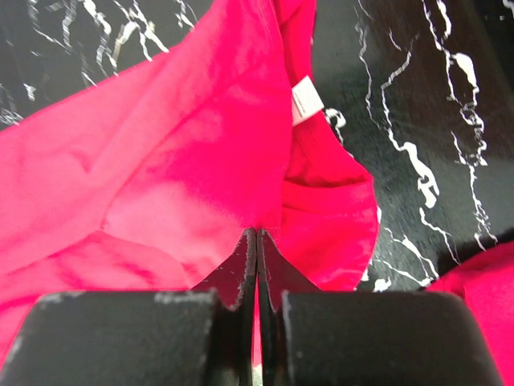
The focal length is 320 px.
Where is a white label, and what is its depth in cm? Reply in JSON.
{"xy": [307, 104], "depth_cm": 24.8}
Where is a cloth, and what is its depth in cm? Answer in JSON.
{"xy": [136, 181], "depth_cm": 26.5}
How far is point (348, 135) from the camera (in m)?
0.250
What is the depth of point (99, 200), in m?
0.276
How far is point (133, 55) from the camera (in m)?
0.281
